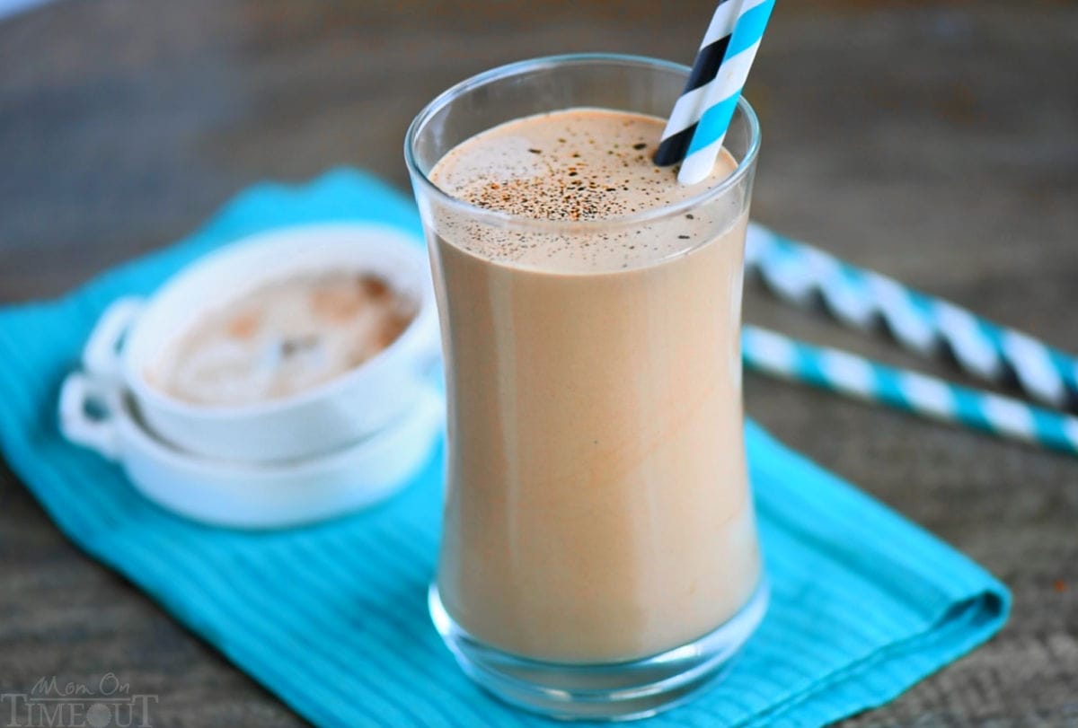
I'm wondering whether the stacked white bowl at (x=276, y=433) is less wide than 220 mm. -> yep
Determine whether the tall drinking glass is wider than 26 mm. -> yep
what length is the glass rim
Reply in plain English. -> The estimated length of the glass rim is 66 mm.
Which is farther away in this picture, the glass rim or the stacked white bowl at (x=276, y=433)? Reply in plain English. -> Of the glass rim and the stacked white bowl at (x=276, y=433), the one with the larger depth is the stacked white bowl.
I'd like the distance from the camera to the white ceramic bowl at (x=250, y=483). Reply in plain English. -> The picture puts the white ceramic bowl at (x=250, y=483) at a depth of 463 mm.
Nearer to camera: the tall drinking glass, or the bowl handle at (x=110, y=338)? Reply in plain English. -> Between the bowl handle at (x=110, y=338) and the tall drinking glass, the nearer to the camera turns out to be the tall drinking glass.
